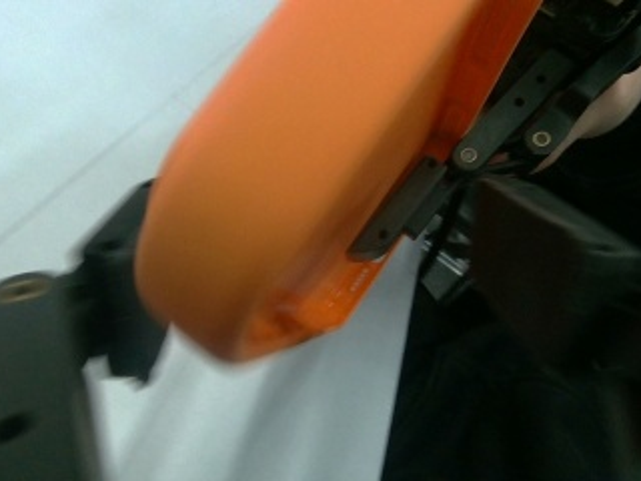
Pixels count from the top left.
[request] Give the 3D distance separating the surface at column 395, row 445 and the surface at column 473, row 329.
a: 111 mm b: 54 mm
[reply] a
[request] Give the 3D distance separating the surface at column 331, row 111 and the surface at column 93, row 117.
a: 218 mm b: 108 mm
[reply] a
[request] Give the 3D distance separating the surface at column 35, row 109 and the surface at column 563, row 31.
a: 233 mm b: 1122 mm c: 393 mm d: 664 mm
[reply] a
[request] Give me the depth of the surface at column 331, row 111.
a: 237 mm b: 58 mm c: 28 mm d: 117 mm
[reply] b
